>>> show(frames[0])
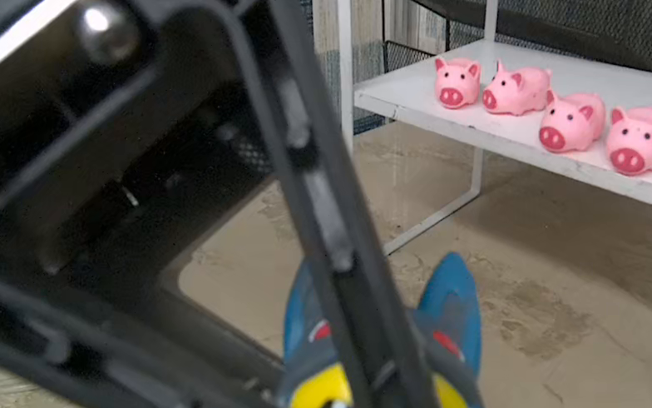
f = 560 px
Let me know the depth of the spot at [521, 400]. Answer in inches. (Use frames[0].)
15.0
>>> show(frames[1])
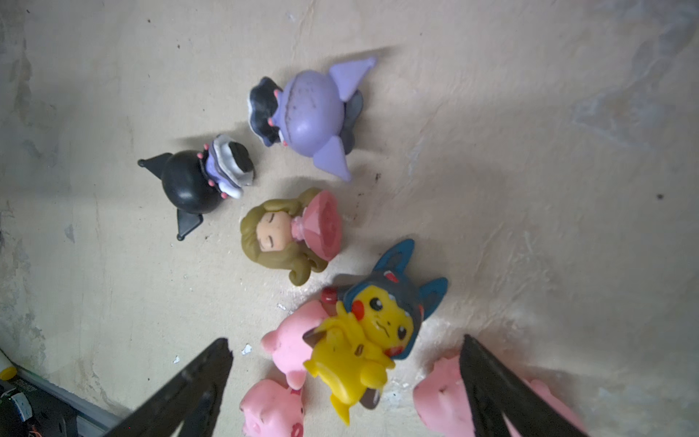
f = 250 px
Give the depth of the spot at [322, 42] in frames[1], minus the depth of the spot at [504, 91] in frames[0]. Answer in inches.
-9.1
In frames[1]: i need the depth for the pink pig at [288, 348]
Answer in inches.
5.7
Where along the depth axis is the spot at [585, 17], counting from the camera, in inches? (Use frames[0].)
24.7
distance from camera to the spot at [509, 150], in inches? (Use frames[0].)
13.6
